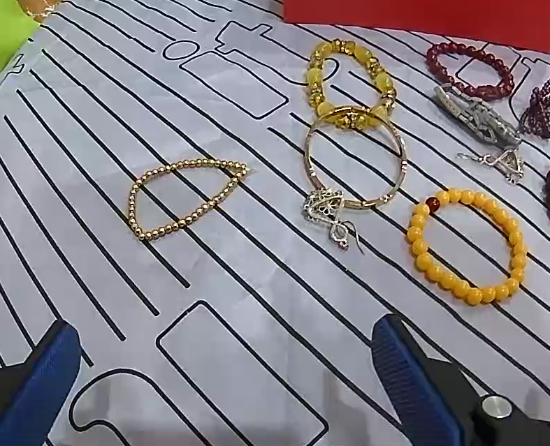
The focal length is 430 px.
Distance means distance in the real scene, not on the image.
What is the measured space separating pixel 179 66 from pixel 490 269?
0.736 ft

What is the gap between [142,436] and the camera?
14.9 cm

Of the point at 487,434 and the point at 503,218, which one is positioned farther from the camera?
the point at 503,218

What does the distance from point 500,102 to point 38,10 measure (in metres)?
0.46

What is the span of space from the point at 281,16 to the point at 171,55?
3.58 inches

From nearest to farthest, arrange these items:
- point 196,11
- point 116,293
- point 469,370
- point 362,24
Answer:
1. point 469,370
2. point 116,293
3. point 362,24
4. point 196,11

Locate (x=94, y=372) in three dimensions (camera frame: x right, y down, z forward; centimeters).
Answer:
(-7.4, 6.4, 16.3)

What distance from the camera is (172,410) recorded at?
0.510 feet

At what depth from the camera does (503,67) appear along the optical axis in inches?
10.34

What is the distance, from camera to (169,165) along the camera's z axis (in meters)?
0.22

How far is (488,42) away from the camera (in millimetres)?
284

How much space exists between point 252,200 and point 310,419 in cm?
10.7

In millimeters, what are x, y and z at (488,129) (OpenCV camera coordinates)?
(126, -52, 225)

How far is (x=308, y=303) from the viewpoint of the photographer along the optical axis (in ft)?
0.59

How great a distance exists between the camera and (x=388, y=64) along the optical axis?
0.877 ft

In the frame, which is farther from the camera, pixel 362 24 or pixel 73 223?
pixel 362 24

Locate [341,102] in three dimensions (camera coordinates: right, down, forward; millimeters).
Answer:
(41, -71, 248)

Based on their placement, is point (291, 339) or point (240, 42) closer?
point (291, 339)

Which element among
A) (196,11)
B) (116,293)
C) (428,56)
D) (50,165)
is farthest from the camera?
(196,11)

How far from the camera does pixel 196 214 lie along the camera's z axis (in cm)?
20.4

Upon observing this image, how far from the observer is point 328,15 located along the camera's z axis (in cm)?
28.5

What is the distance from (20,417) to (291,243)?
0.14 metres

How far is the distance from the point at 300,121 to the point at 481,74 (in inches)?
5.54
